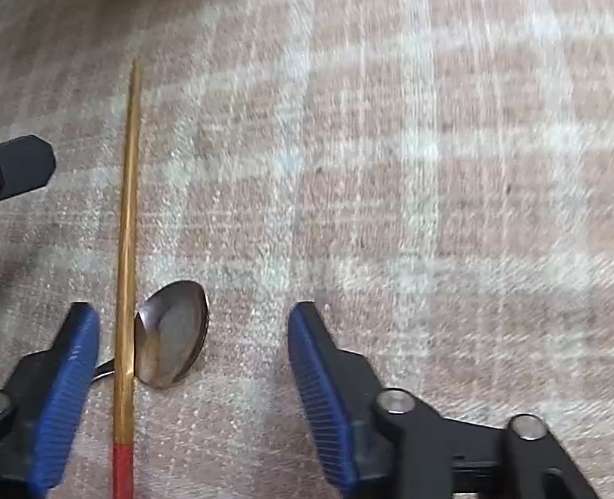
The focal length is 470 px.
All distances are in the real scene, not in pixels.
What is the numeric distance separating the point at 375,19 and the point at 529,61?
6.0 cm

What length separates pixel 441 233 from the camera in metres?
0.134

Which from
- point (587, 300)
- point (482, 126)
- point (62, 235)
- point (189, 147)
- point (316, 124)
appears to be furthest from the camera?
point (62, 235)

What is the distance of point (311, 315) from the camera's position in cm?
11.9

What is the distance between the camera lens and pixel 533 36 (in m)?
0.132

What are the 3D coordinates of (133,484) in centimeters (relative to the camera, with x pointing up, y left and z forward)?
(-9.1, 6.0, 15.2)

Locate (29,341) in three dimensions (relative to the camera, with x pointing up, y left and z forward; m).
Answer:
(-0.048, 0.130, 0.194)

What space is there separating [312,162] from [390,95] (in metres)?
0.035

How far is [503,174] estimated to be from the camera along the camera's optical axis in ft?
0.424

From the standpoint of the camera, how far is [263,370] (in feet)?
0.478

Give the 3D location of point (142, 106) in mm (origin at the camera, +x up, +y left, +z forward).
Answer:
(65, 74, 197)

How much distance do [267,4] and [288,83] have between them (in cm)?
4.5

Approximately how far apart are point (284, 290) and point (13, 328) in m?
0.151

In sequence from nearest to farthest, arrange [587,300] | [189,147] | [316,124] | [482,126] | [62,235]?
[587,300], [482,126], [316,124], [189,147], [62,235]

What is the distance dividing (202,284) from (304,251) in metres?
0.040

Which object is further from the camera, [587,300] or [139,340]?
[139,340]

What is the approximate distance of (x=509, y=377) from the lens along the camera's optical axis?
0.117 m

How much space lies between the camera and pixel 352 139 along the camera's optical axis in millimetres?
152

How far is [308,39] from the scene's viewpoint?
6.58 inches

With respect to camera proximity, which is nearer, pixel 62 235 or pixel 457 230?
pixel 457 230

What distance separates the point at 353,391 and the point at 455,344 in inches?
1.85

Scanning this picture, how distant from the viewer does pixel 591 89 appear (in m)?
0.121

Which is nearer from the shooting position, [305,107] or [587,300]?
[587,300]
